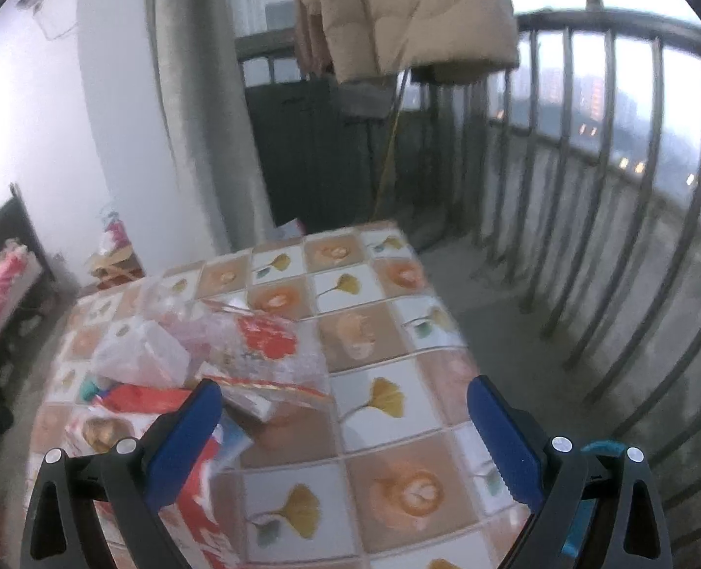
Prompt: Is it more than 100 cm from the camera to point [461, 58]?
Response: No.

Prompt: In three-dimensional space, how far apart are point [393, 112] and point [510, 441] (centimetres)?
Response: 143.0

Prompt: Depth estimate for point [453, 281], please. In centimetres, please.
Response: 116.8

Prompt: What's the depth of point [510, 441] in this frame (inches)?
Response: 2.8

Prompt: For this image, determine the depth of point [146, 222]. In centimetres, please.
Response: 89.9

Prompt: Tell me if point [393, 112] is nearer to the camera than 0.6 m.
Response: No.

